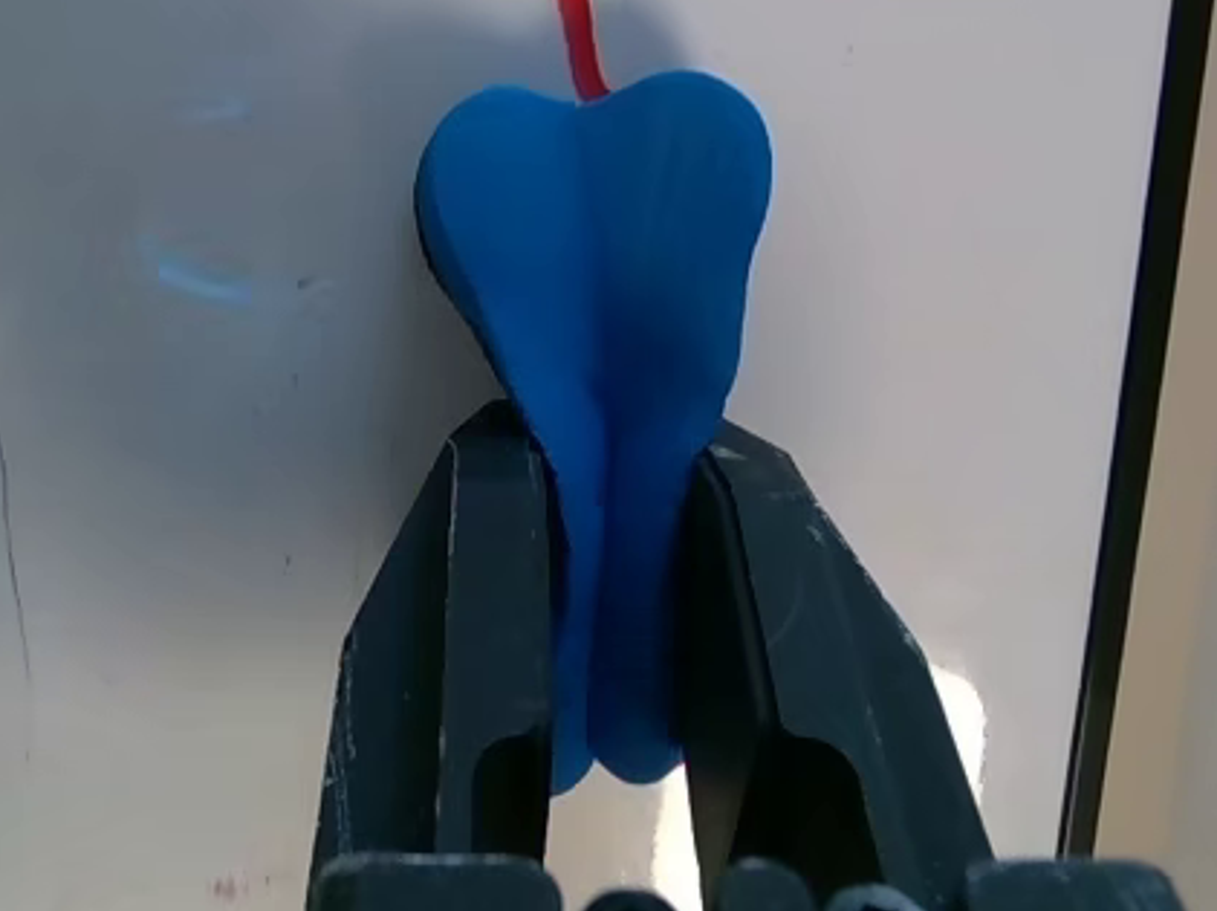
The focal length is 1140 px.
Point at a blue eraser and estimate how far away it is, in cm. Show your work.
Position in the image: (591, 229)
Endpoints: (587, 103), (644, 780)
Apparent span = √((644 − 587)² + (780 − 103)²) = 679 px
Real span ≈ 6.9 cm
Distance = focal length × real span / apparent span = 1140 × 6.9 / 679 = 11.6 cm
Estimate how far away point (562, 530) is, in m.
0.109
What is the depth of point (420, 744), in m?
0.077
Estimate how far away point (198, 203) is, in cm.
13.3
